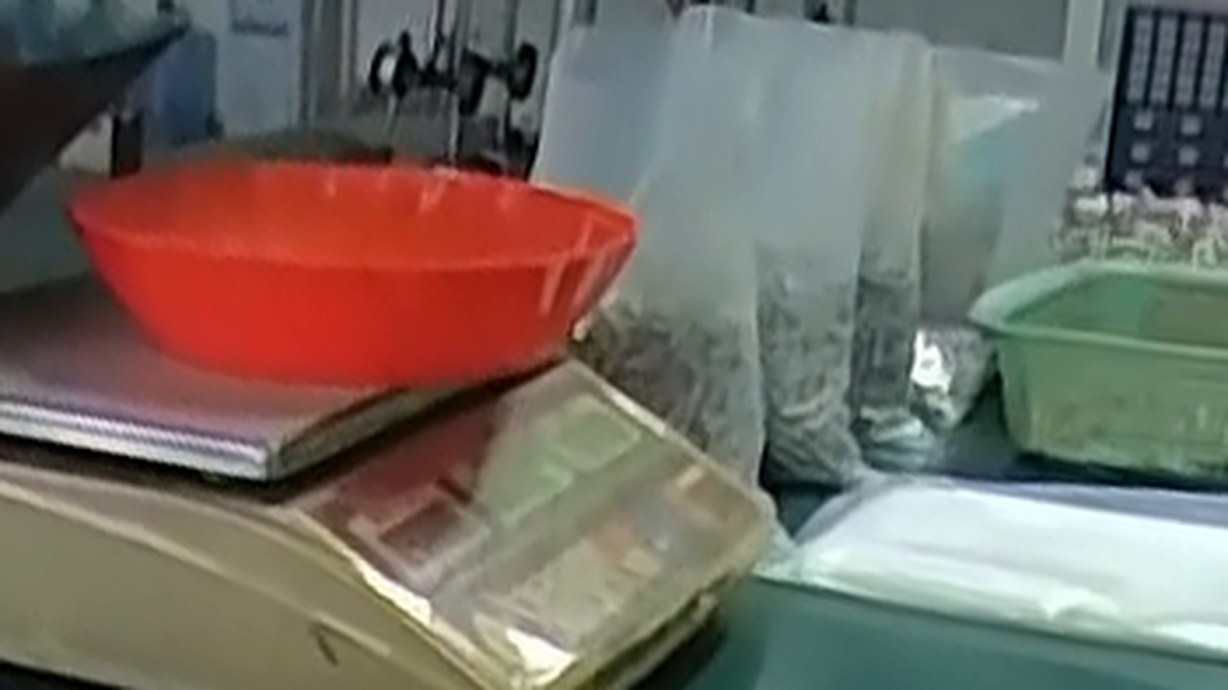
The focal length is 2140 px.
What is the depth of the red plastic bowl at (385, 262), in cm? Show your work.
Edges: (76, 234), (632, 252)
Physical size ≈ 21.7 cm
Size in the image = sqrt((632 - 76)^2 + (252 - 234)^2) = 556 px
Distance from the camera = focal length * physical size / size in the image = 2140 * 21.7 / 556 = 83.5 cm
